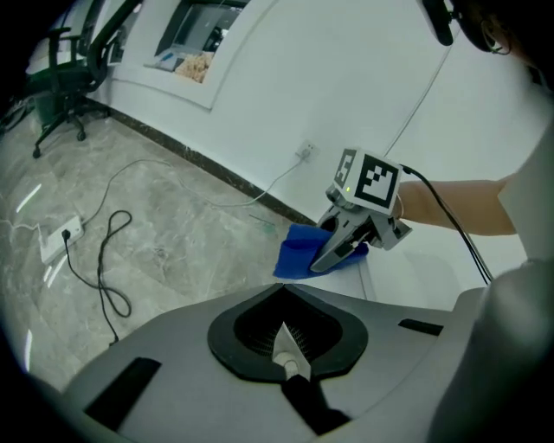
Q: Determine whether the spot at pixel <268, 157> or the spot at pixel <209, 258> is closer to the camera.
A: the spot at pixel <209, 258>
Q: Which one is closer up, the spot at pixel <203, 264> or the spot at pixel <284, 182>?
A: the spot at pixel <203, 264>
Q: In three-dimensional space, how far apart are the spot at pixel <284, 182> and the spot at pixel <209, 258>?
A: 54.2 centimetres
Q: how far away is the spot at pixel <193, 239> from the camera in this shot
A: 48.2 centimetres
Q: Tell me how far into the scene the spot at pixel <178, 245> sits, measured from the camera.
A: 43.3 centimetres
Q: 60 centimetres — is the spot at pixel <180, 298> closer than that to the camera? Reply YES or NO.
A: YES
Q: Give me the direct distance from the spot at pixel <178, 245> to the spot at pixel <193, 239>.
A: 6.5 centimetres
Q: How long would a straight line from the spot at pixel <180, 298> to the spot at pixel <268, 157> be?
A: 72.3 centimetres
